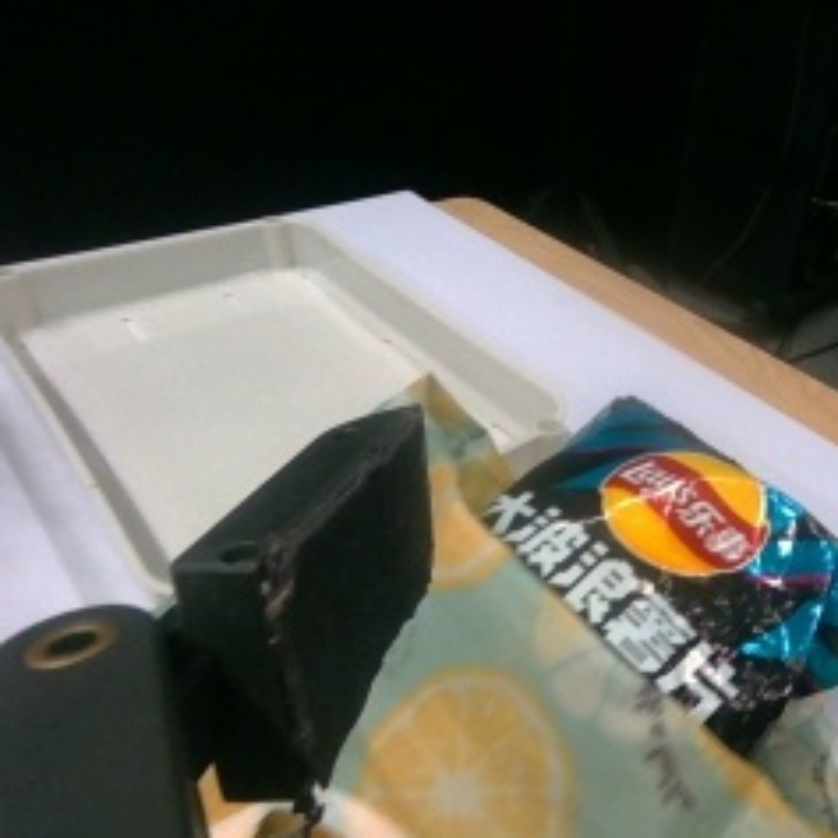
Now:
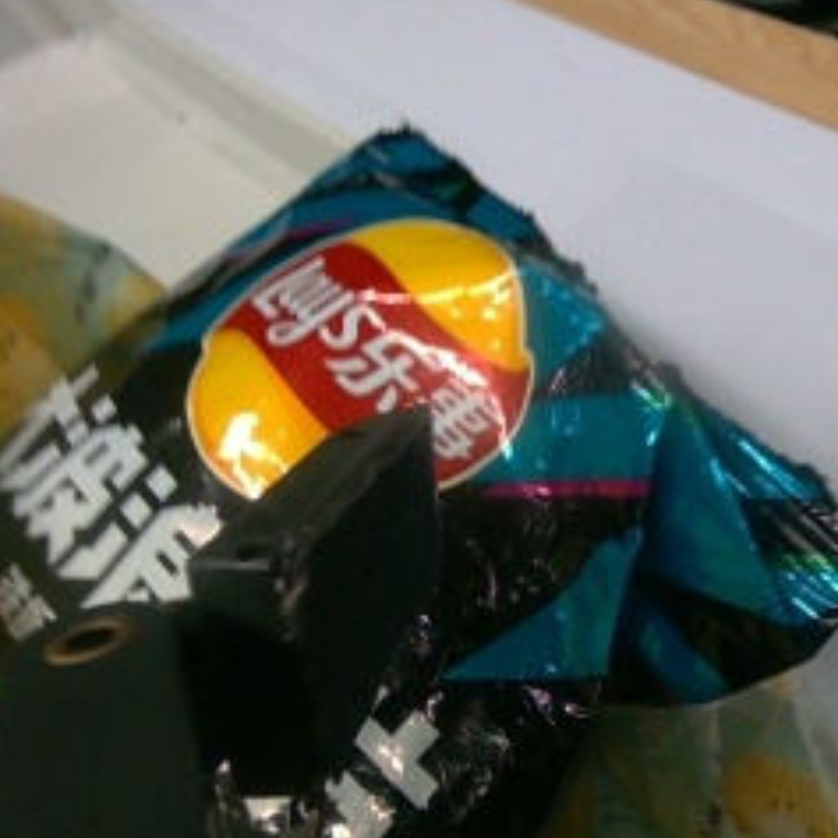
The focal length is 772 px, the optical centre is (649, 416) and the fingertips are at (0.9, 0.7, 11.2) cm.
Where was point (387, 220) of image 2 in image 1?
[679, 449]
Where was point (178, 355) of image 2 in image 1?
[586, 493]
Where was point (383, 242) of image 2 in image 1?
[686, 460]
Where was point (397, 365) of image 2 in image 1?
[705, 516]
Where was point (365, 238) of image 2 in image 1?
[675, 456]
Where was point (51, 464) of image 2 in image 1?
[533, 533]
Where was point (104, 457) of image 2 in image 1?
[564, 533]
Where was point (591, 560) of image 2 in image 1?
[799, 609]
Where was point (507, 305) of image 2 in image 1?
[754, 498]
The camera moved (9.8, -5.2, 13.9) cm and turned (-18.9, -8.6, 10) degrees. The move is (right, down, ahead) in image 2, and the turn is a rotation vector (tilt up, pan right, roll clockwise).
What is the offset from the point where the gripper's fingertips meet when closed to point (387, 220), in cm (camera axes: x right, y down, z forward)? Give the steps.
In image 1: (679, 449)
Lens distortion: small
With the camera's turn undone = (679, 449) rotated by (18.9, 8.6, -10) degrees = (783, 170)
Disparity in x = 783 - 387 = 396 px
Pixels from centre = 783 - 649 = 134 px
Depth = (focal length × move right - pixels from centre × move ahead) / disparity = (772 × 9.8 - 134 × 13.9) / 396 = (7565.6 - 1862.6) / 396 = 5703 / 396 = 14.4 cm
Right of the camera = (x - centre x) × depth / focal length = (387 - 649) × 14.4 / 772 = -4.9 cm
Down from the camera = (y - centre y) × depth / focal length = (220 - 416) × 14.4 / 772 = -3.7 cm
From the fingertips = (right, down, depth) - fingertips = (-4.9, -3.7, 14.4) - (0.9, 0.7, 11.2) = (-5.8, -4.4, 3.2) cm
Between the fingers? no
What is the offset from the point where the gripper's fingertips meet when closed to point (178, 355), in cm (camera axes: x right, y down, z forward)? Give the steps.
In image 1: (586, 493)
Lens distortion: small
With the camera's turn undone = (586, 493) rotated by (18.9, 8.6, -10) degrees = (694, 235)
Disparity in x = 694 - 178 = 516 px
Pixels from centre = 694 - 649 = 45 px
Depth = (focal length × move right - pixels from centre × move ahead) / disparity = (772 × 9.8 - 45 × 13.9) / 516 = (7565.6 - 625.5) / 516 = 6940.1 / 516 = 13.4 cm
Right of the camera = (x - centre x) × depth / focal length = (178 - 649) × 13.4 / 772 = -8.2 cm
Down from the camera = (y - centre y) × depth / focal length = (355 - 416) × 13.4 / 772 = -1.1 cm
From the fingertips = (right, down, depth) - fingertips = (-8.2, -1.1, 13.4) - (0.9, 0.7, 11.2) = (-9.1, -1.8, 2.2) cm
Between the fingers? no
